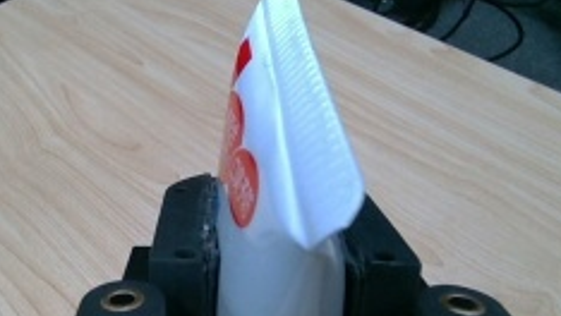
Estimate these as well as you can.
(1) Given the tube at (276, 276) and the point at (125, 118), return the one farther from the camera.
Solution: Probably the point at (125, 118).
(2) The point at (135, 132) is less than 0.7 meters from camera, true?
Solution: Yes.
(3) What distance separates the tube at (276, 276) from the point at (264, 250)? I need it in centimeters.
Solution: Approximately 0.4 centimeters.
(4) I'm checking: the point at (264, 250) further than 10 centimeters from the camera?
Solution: No.
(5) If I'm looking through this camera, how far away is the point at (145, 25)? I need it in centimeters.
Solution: Its depth is about 43.7 centimeters.
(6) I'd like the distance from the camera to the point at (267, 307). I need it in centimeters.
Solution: Its depth is about 7.1 centimeters.
